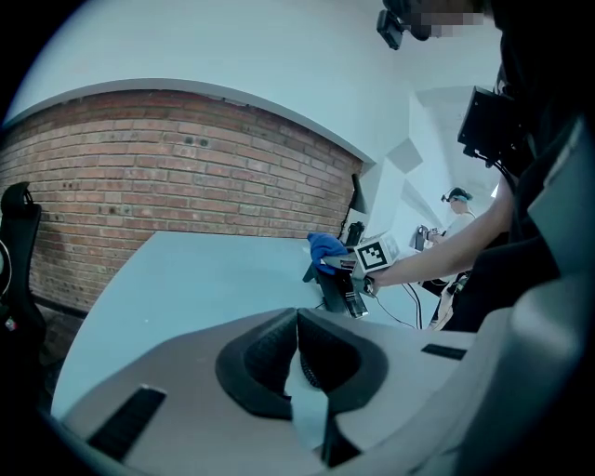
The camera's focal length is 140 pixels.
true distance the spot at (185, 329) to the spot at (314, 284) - 38 centimeters
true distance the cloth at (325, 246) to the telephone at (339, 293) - 14 centimeters
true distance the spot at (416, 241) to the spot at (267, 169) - 276 centimeters
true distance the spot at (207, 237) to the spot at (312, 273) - 53 centimeters
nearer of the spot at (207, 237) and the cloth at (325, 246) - the cloth at (325, 246)
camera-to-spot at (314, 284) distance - 47 centimeters
